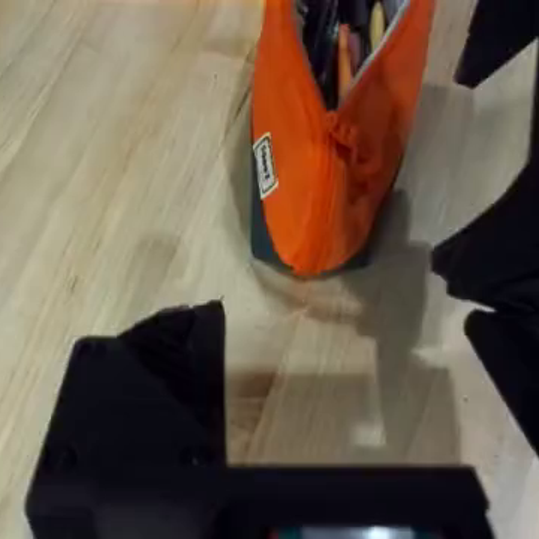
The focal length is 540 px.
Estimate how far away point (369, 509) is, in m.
0.086
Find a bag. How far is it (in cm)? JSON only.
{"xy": [328, 151], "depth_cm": 28.0}
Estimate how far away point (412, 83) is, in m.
0.323
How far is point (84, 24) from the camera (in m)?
0.419
